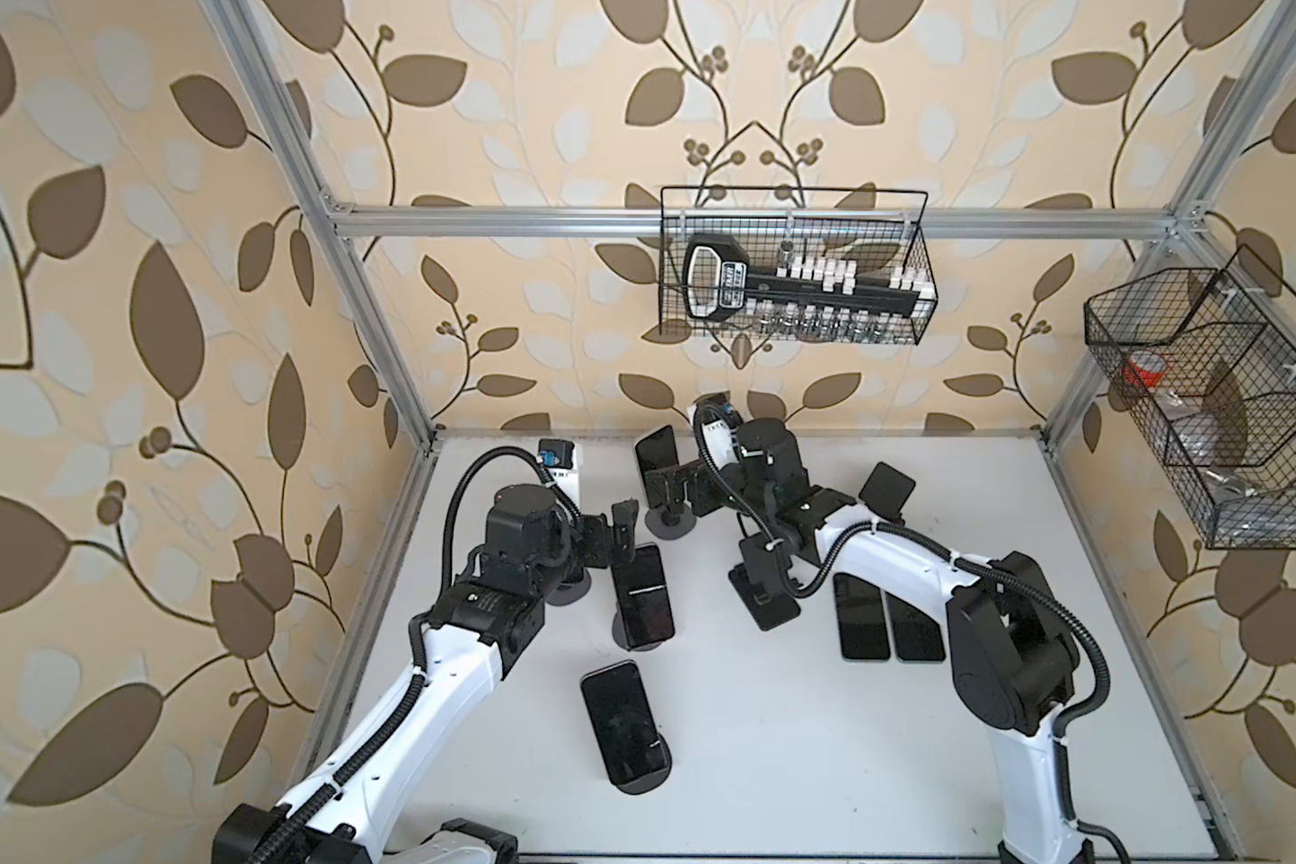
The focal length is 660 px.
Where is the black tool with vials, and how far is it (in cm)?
(807, 294), 85.6 cm
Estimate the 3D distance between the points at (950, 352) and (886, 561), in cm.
64.1
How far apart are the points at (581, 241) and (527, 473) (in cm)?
46.2
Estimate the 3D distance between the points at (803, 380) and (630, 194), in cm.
43.4
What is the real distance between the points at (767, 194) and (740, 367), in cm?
30.8
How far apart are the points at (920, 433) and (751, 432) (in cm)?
63.3
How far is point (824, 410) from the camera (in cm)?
123.8
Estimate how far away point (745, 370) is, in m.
1.161
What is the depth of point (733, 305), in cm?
89.9
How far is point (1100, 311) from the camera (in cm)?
87.3
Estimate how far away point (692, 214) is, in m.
0.925
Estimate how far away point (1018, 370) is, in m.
1.161
